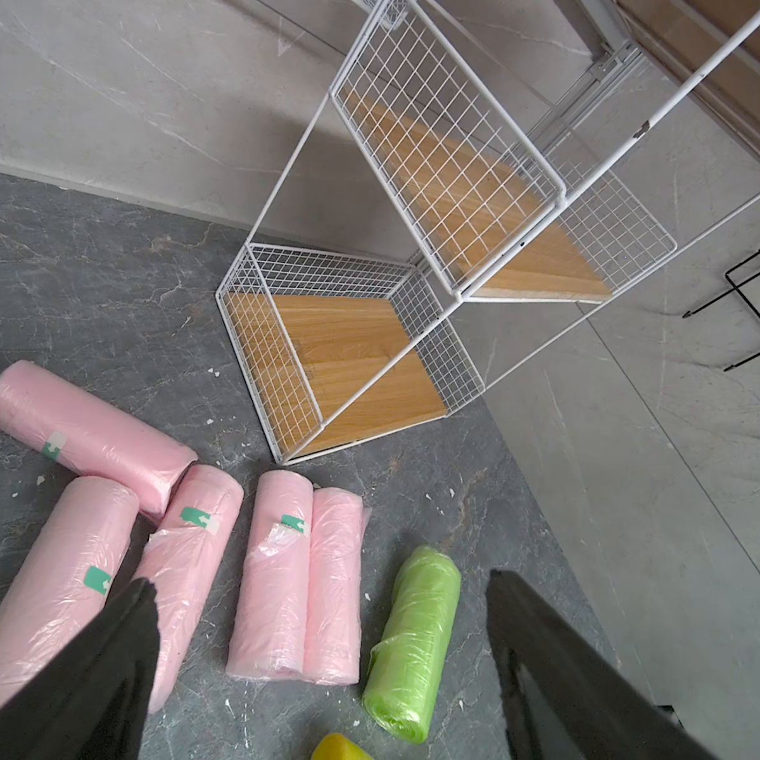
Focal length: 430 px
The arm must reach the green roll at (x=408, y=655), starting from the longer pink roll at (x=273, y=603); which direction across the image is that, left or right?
right

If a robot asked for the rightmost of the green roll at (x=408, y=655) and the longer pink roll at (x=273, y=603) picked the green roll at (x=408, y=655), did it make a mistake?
no

